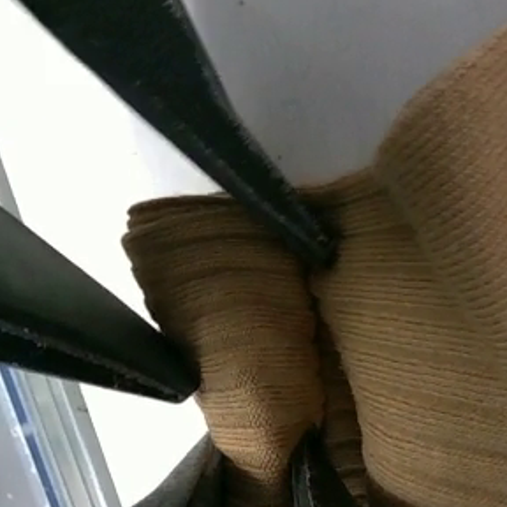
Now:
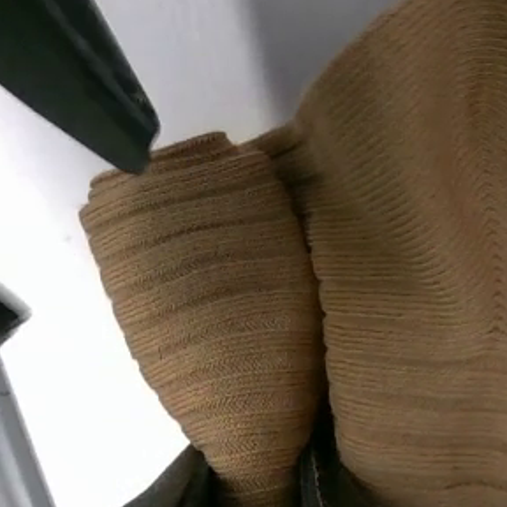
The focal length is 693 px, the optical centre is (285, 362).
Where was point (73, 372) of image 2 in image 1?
hidden
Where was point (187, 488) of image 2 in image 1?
on the gripper
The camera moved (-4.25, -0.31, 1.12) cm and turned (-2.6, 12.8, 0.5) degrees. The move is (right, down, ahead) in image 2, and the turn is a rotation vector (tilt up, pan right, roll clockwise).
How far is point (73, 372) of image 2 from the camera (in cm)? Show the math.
Match in image 1: hidden, so can't triangulate
Depth by eye ~ 21.1 cm
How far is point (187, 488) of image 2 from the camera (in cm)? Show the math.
Match in image 1: it moves with the camera, so can't triangulate
Depth by eye ~ 11.0 cm
